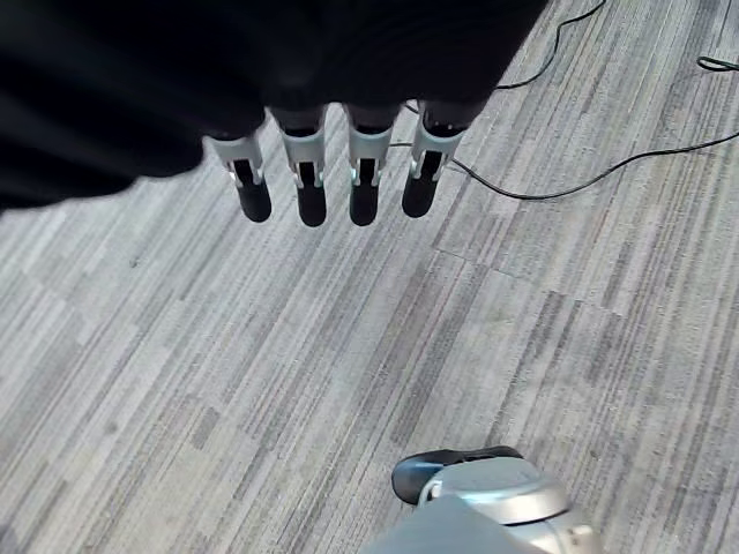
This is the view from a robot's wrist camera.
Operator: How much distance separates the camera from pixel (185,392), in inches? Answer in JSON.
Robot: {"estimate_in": 27.1}
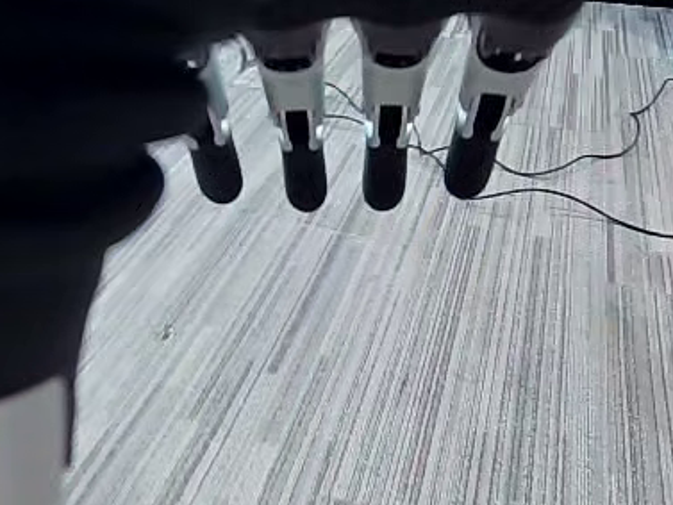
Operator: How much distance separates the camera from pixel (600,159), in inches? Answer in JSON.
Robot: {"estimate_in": 42.4}
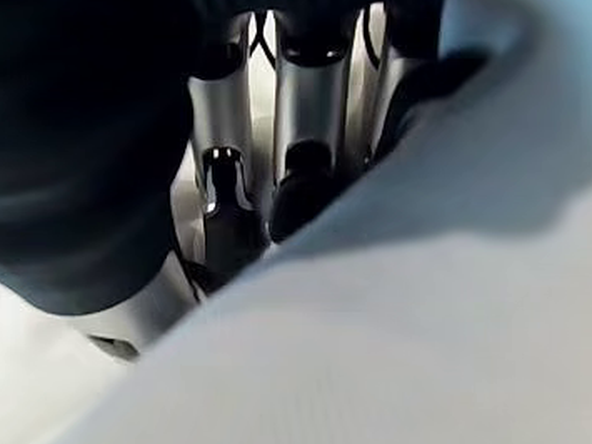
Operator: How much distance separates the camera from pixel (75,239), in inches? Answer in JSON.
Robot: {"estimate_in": 2.3}
